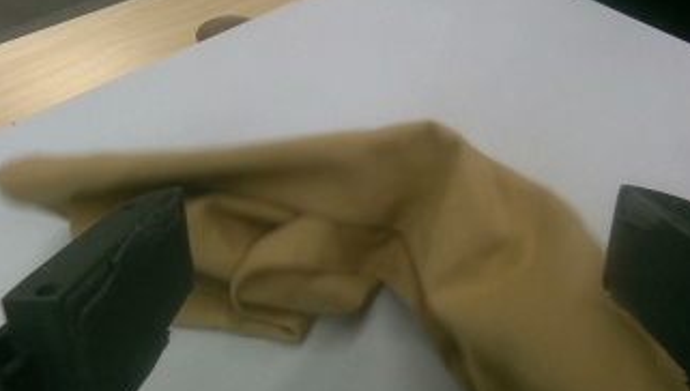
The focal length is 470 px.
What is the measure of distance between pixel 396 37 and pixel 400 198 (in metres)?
0.177

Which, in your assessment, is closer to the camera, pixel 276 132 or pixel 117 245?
pixel 117 245

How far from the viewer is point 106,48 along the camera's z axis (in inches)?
12.15

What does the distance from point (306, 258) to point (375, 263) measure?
0.031 m

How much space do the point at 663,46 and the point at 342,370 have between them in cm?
35.3

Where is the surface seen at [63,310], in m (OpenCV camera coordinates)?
(-0.036, 0.015, 0.060)

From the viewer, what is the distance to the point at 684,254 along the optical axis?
0.072 m

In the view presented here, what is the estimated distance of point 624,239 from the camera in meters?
0.085

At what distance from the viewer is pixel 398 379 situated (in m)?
0.178

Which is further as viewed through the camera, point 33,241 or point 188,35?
point 188,35

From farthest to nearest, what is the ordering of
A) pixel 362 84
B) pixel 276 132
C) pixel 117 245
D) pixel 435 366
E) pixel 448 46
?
pixel 448 46 > pixel 362 84 > pixel 276 132 > pixel 435 366 > pixel 117 245

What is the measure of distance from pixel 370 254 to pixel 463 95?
0.143m

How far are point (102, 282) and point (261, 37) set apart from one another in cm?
26.1

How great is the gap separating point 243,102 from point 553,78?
0.205 m

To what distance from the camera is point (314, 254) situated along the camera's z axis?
0.180 meters

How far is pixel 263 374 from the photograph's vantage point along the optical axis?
0.174m

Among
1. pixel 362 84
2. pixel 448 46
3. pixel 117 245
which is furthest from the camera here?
pixel 448 46

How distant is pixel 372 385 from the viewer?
0.176 meters

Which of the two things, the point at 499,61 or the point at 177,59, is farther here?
the point at 499,61

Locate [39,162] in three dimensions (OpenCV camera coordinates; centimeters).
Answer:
(-12.9, -1.4, 19.7)

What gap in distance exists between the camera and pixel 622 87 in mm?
312

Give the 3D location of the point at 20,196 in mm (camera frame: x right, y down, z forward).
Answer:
(-139, 0, 200)

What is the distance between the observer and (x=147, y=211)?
82 millimetres
